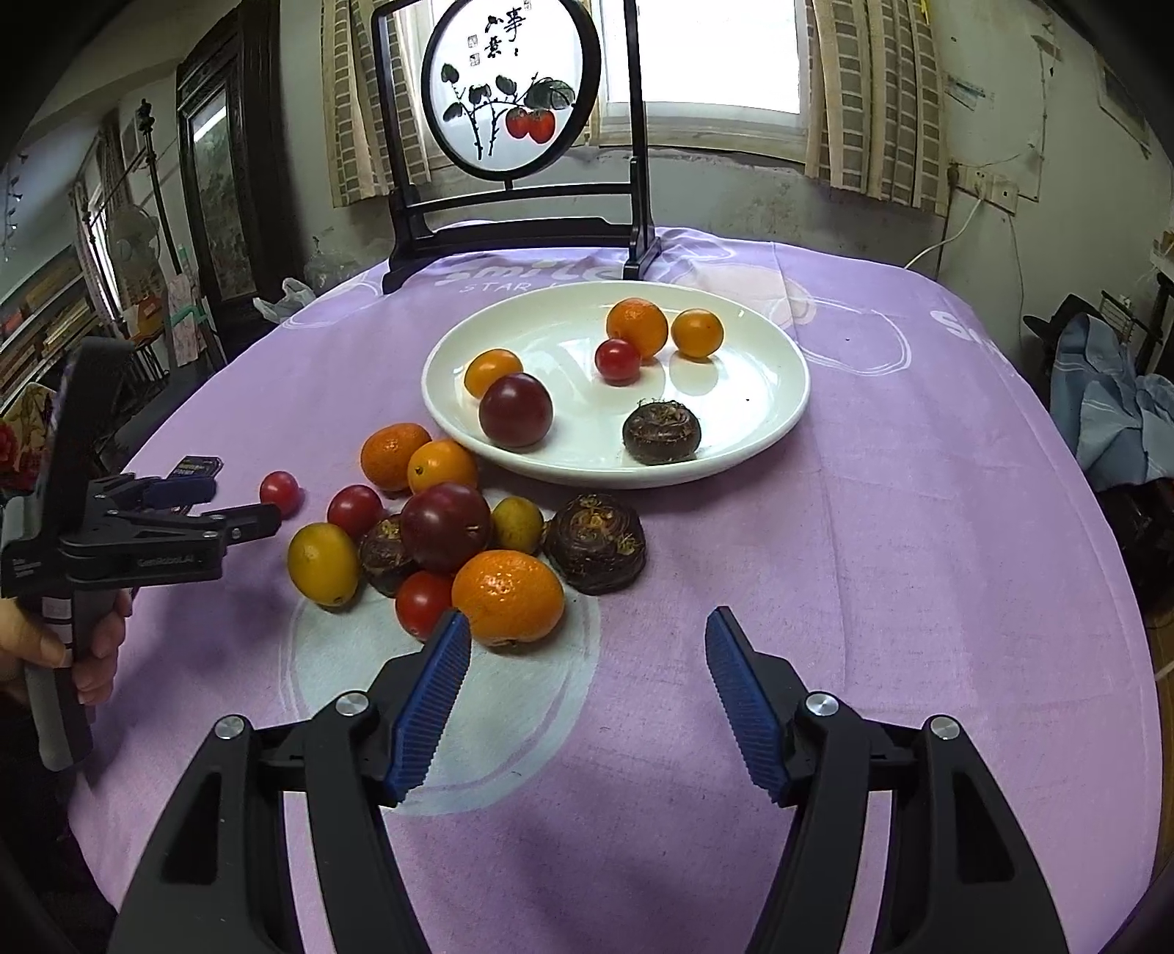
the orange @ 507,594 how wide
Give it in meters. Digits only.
0.043
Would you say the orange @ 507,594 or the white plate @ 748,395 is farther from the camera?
white plate
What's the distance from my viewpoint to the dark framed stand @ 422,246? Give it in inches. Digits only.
21.9
